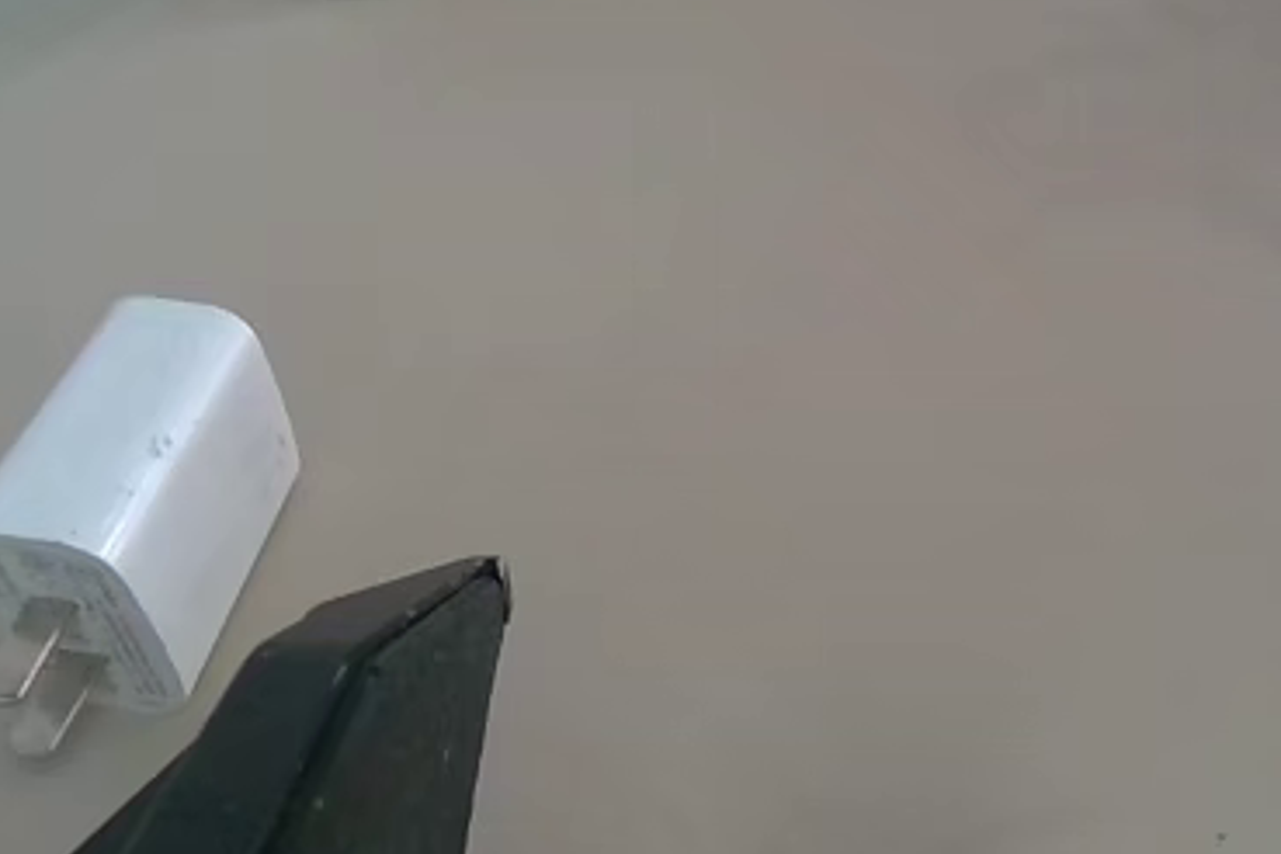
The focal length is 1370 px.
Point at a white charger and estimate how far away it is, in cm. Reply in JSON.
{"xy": [109, 543], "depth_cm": 16.0}
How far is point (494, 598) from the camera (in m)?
0.10
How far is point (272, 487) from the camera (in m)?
0.20
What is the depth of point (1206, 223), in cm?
27.2
